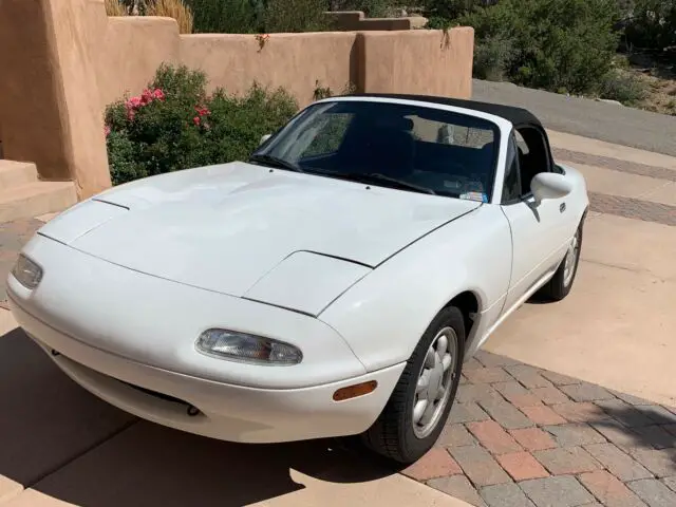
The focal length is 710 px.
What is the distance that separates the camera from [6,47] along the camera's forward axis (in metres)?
6.32

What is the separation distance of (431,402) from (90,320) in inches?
59.1

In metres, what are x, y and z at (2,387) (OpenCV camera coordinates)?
(-1.67, 0.66, 3.54)

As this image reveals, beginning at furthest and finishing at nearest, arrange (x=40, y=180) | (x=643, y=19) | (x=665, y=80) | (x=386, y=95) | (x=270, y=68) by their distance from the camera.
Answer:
(x=643, y=19) > (x=665, y=80) > (x=270, y=68) > (x=40, y=180) > (x=386, y=95)

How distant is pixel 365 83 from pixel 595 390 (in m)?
8.10

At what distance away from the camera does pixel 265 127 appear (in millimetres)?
8422

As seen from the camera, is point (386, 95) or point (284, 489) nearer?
point (284, 489)

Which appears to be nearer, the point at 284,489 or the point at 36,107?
the point at 284,489

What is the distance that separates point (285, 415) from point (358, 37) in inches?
376

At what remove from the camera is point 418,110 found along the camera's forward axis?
14.3 ft

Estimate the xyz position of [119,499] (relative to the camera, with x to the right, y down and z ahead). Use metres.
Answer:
(-0.86, 0.97, 2.80)

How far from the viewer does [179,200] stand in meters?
3.52

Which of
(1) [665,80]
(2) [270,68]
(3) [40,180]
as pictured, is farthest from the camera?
(1) [665,80]

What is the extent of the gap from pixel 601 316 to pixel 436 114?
203cm

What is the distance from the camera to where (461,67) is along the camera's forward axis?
14.0 m

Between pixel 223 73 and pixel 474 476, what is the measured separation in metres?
7.20

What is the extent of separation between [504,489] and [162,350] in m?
1.59

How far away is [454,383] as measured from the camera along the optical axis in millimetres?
3352

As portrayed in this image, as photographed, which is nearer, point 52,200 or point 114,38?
point 52,200

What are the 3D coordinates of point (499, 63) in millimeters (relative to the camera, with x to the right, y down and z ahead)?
(4643, -5465, 20500)

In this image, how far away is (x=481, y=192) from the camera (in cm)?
386

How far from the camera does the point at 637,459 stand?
3375 millimetres

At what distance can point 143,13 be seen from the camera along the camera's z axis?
1012 cm
